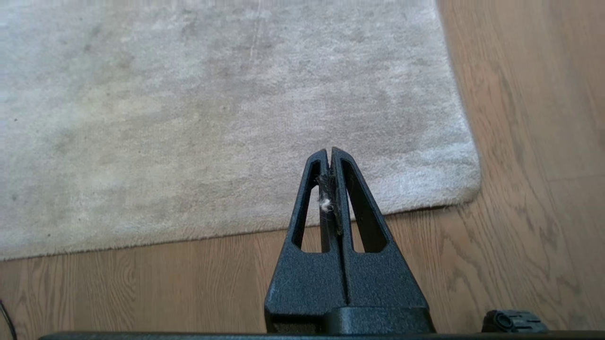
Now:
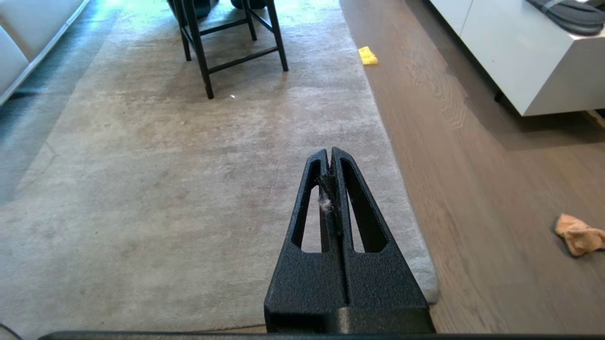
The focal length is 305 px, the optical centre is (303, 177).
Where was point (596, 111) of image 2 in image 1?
out of view
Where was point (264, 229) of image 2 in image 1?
[244, 108]
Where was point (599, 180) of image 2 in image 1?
out of view
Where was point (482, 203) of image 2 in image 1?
[555, 64]
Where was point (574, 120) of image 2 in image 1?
out of view
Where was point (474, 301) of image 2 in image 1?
[524, 200]
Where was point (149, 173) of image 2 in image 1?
[71, 30]
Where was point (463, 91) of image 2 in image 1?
out of view
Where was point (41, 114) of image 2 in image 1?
out of view
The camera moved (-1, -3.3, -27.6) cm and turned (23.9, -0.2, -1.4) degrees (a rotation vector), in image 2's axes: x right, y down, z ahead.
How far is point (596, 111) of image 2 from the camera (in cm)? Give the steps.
In image 1: out of view, so can't triangulate
Depth ≈ 126.4 cm
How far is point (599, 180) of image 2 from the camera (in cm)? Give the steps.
In image 1: out of view, so can't triangulate
Depth ≈ 106.0 cm
